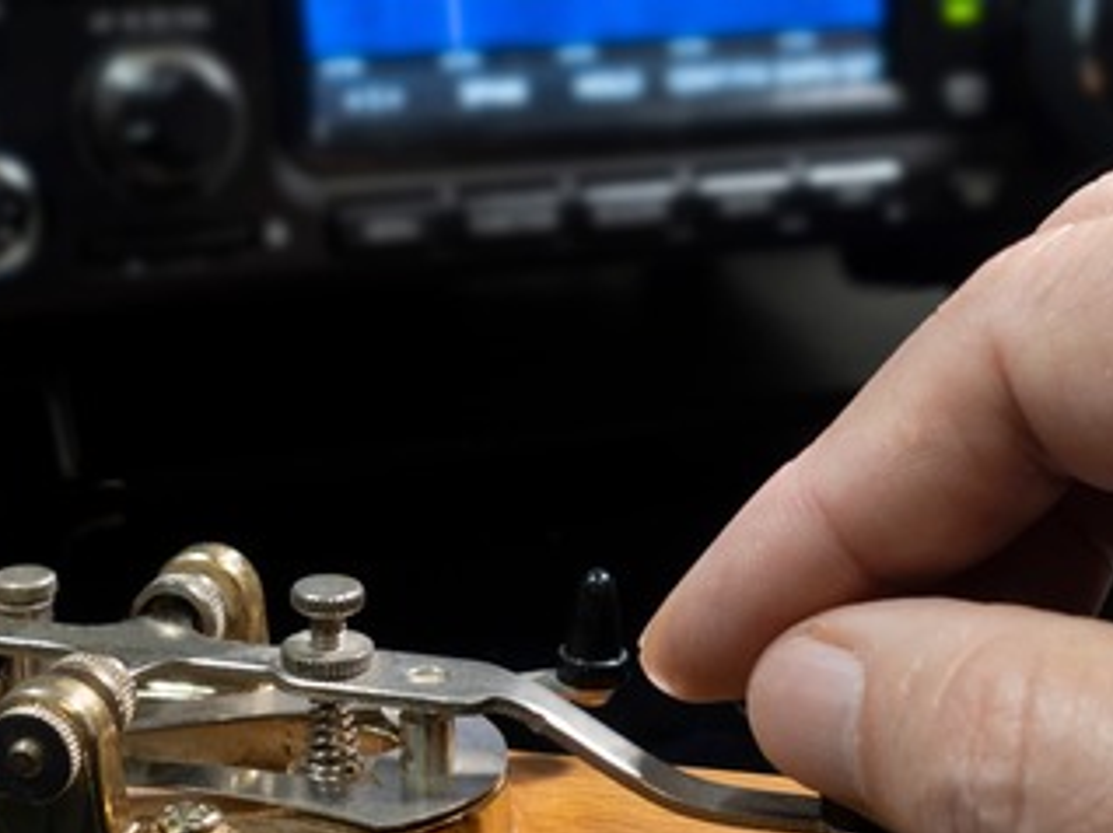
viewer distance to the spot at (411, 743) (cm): 45.6
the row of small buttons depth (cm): 63.8
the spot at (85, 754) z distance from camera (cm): 43.9
